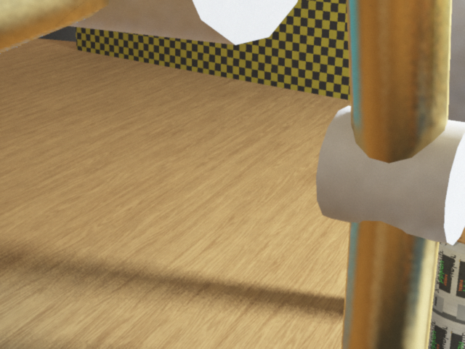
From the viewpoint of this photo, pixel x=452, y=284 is 21.6 inches away.
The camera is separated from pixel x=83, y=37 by 219.7 inches.
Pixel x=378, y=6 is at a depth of 15.6 inches.
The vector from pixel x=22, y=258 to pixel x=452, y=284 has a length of 75.7 inches.
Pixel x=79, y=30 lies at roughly 220.0 inches from the camera.
